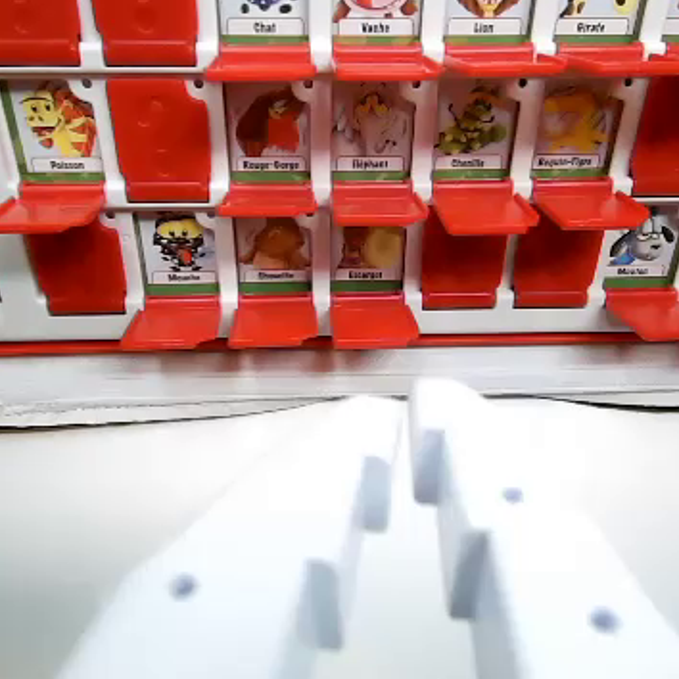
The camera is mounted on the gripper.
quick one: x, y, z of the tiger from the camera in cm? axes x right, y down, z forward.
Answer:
7.7, -6.4, 21.1
